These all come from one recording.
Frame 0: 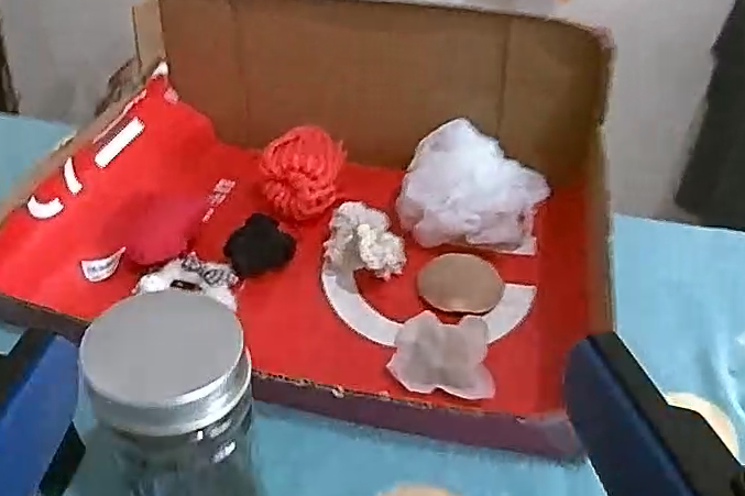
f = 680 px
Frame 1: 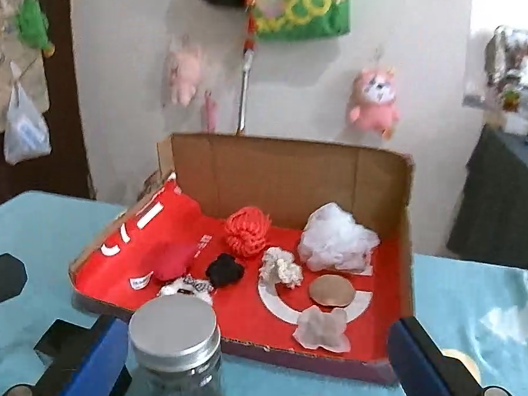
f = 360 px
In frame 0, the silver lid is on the left.
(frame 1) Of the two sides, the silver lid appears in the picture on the left.
